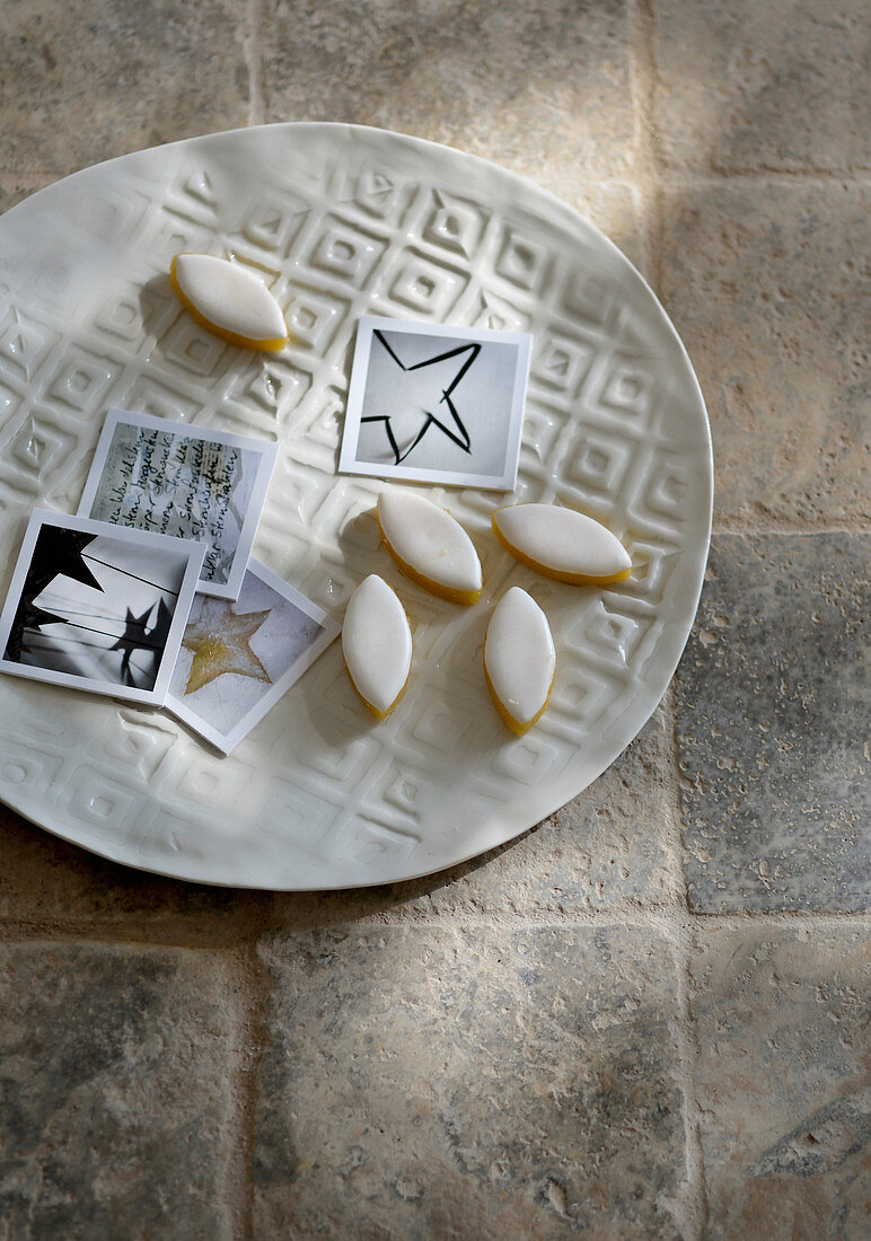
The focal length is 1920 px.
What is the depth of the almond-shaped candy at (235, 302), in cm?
64.4
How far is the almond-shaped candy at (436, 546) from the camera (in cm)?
62.5
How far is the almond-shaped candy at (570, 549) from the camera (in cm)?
62.6
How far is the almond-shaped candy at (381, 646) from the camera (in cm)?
61.6
